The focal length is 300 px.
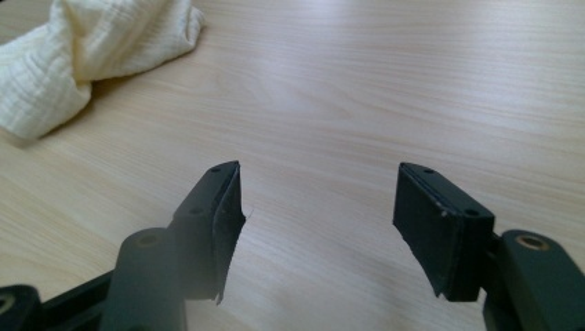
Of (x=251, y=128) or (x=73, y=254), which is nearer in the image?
(x=73, y=254)

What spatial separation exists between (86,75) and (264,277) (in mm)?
209

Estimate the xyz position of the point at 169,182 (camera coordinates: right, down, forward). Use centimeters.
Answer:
(-7.3, 1.0, 17.9)

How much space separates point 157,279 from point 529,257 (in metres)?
0.073

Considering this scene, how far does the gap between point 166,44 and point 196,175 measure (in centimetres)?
14.8

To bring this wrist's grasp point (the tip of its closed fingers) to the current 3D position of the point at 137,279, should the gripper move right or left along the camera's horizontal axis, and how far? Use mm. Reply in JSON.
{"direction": "left", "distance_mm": 37}

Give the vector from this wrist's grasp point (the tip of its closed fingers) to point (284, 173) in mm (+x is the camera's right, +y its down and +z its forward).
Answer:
(-13, -4, 58)

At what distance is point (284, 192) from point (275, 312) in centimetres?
6.0

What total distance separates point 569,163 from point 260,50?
0.222m

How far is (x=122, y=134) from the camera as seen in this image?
8.43 inches

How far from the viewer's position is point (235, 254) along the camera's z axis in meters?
0.144

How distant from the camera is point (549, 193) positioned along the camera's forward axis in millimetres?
139

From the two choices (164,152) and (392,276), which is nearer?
(392,276)

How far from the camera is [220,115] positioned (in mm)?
211

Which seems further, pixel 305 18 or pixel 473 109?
pixel 305 18

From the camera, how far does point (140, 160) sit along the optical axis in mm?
194

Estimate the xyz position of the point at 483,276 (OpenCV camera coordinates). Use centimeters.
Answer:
(4.6, 2.6, 7.1)

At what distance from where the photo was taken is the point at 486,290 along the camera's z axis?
0.071 metres

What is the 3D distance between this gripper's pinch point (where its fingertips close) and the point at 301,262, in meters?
0.043

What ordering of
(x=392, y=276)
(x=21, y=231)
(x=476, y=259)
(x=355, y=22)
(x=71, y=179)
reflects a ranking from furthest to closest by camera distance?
1. (x=355, y=22)
2. (x=71, y=179)
3. (x=21, y=231)
4. (x=392, y=276)
5. (x=476, y=259)

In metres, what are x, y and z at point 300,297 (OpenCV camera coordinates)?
(0.004, 0.056, 0.127)

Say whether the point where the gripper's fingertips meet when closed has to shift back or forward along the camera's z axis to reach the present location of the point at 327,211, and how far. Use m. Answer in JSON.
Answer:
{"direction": "forward", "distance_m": 0.038}

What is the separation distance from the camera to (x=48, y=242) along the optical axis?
164mm

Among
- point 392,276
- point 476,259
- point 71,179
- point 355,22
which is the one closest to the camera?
point 476,259

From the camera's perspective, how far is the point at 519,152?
0.509 feet

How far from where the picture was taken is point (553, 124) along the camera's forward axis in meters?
0.163

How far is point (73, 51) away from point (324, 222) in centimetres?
22.1
